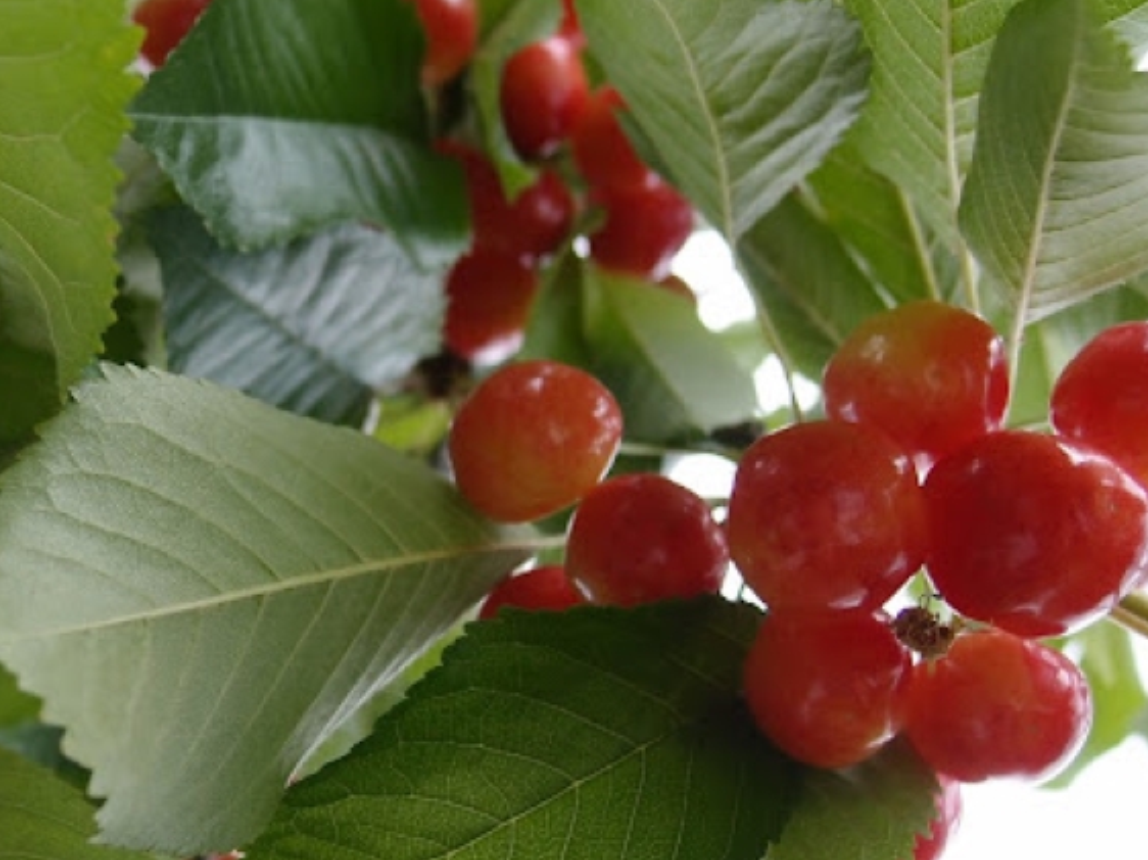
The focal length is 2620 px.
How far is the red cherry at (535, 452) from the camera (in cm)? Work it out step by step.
Edges: (447, 443), (621, 442)
True size ≈ 2.0 cm
Apparent size = √((621 - 447)² + (443 - 442)²) = 174 px
Distance from the camera = focal length · true size / apparent size = 2620 · 2.0 / 174 = 30.1 cm
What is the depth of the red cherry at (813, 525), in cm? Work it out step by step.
Edges: (724, 520), (925, 519)
True size ≈ 2.0 cm
Apparent size = √((925 - 724)² + (520 - 519)²) = 201 px
Distance from the camera = focal length · true size / apparent size = 2620 · 2.0 / 201 = 26.1 cm
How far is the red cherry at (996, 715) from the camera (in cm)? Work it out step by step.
Edges: (902, 706), (1092, 706)
True size ≈ 2.0 cm
Apparent size = 1092 - 902 = 190 px
Distance from the camera = focal length · true size / apparent size = 2620 · 2.0 / 190 = 27.6 cm
